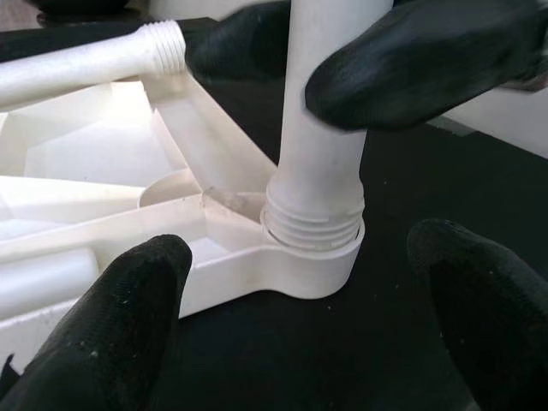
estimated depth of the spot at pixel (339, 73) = 7 centimeters
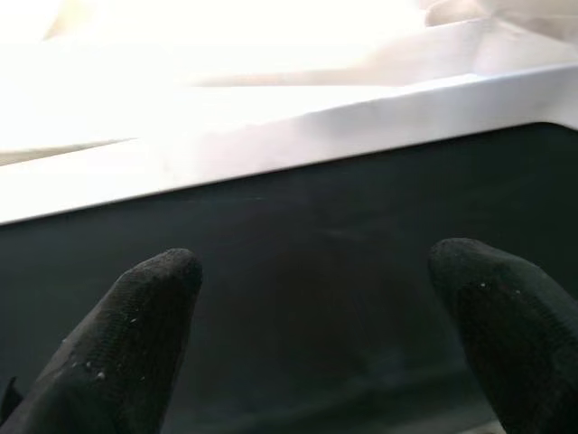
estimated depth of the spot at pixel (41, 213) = 21 centimeters
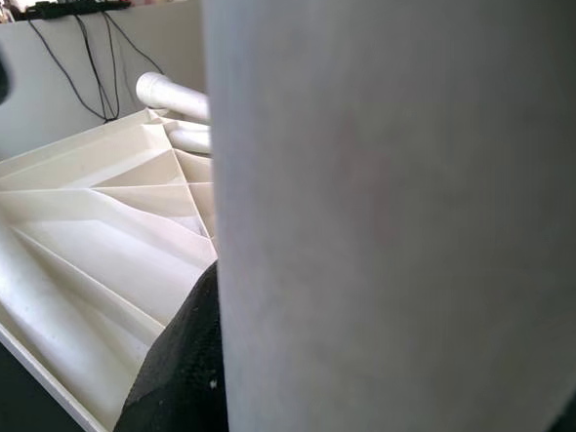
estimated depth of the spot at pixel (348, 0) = 6 centimeters
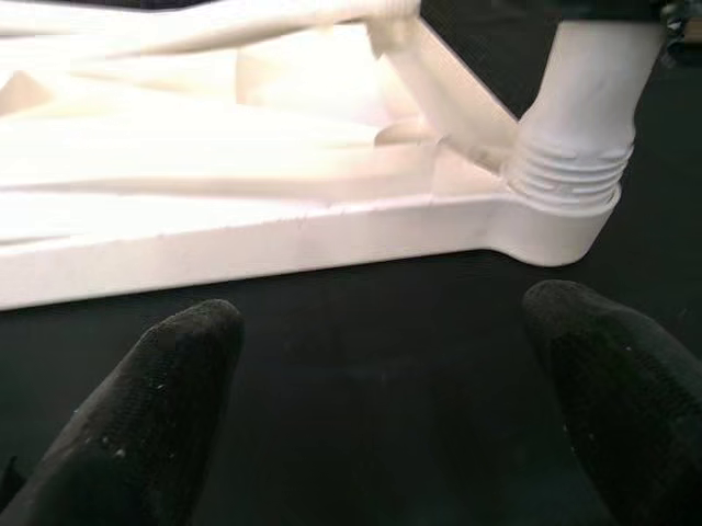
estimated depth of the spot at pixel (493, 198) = 20 centimeters
